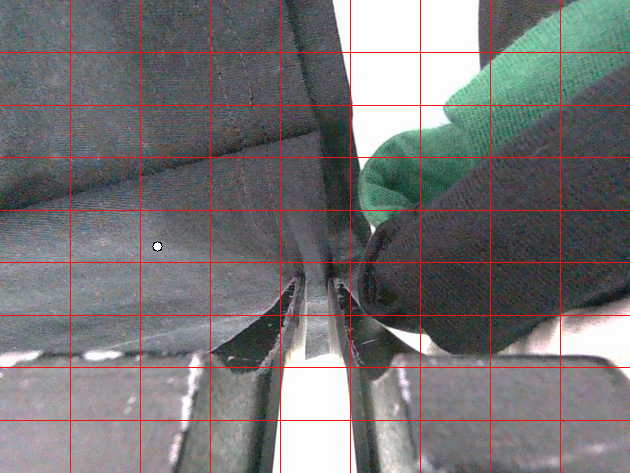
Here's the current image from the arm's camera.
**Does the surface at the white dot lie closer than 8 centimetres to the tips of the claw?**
yes

